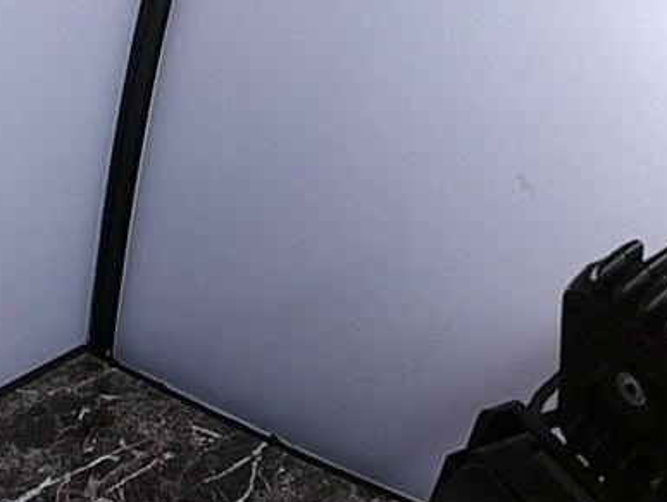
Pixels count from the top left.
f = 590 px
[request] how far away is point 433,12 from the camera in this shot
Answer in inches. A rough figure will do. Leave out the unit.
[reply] 24
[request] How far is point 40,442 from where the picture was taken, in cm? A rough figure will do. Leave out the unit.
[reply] 58
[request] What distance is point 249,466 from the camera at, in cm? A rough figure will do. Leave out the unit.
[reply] 66
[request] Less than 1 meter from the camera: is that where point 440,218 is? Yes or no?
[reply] yes
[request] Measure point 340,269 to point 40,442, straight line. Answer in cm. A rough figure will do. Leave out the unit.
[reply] 41
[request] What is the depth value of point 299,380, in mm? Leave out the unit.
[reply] 766
